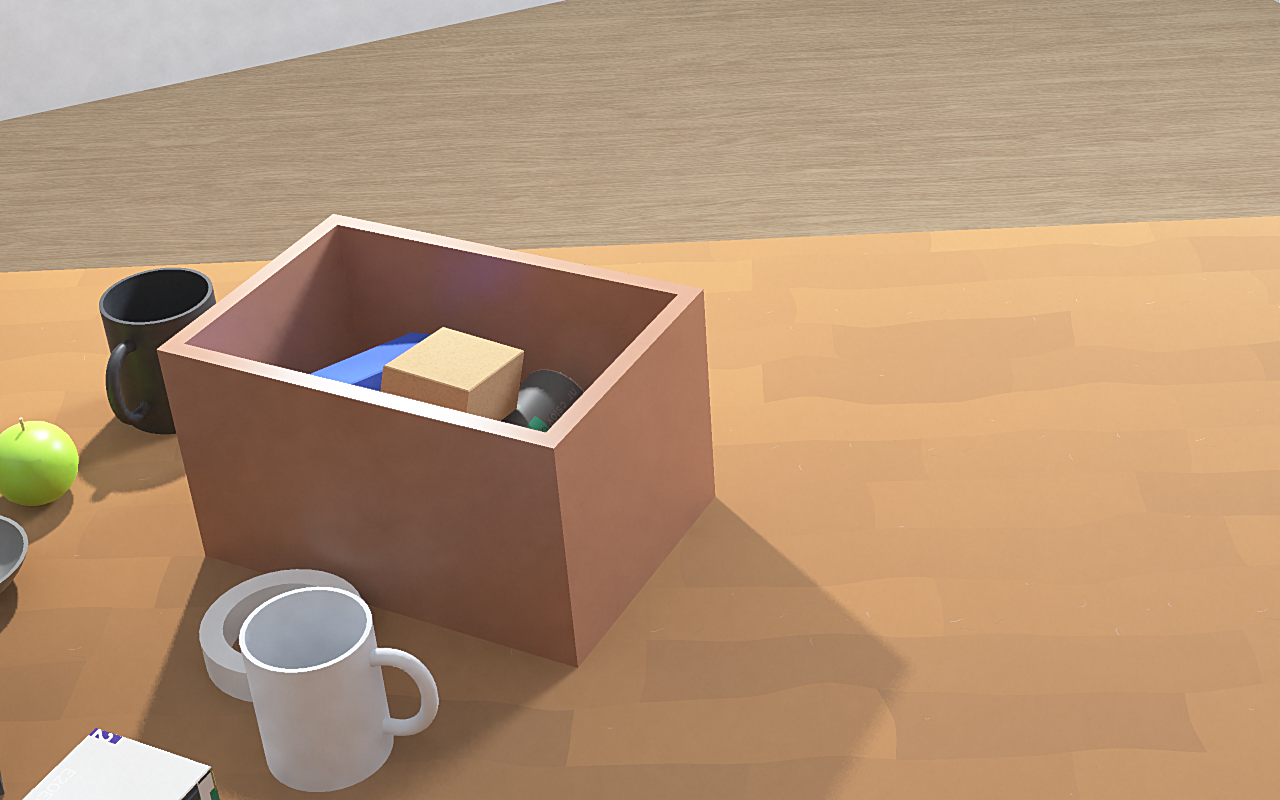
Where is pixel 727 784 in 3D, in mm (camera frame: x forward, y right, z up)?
(1160, 51, -226)

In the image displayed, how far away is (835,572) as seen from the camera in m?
1.319

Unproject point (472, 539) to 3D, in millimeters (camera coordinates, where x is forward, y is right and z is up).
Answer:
(1240, -105, -88)

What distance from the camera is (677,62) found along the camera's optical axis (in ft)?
14.240

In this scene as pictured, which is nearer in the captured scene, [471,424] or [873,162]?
[471,424]

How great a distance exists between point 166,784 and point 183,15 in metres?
3.478

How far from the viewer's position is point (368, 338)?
1.467m

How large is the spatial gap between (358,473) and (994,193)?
8.694ft

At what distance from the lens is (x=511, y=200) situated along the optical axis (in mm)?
3840

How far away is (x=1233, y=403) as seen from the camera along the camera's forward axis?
1454 millimetres

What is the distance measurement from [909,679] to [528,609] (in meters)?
0.242

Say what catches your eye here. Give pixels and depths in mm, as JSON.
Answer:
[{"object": "mug", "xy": [328, 701], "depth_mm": 1142}]

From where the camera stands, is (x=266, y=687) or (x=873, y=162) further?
(x=873, y=162)

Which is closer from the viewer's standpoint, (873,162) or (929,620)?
(929,620)

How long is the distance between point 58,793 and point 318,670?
0.545ft

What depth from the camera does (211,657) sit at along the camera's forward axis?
1252 millimetres

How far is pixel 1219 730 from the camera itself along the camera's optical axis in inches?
46.07

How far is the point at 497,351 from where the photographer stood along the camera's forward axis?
4.282 feet
